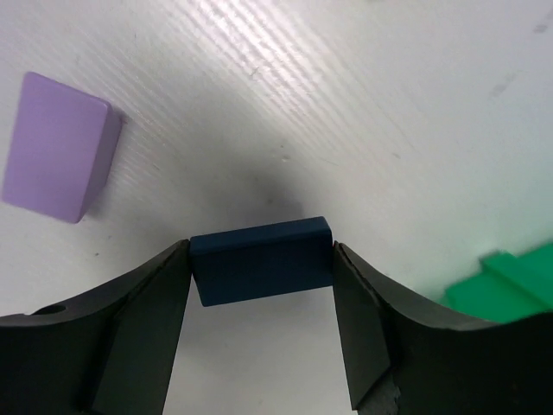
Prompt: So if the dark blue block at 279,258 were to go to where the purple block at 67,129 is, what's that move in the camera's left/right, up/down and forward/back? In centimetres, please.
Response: Left by 8.0 centimeters, up by 5.0 centimeters, back by 1.1 centimeters

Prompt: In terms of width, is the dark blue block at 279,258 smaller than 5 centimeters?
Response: Yes

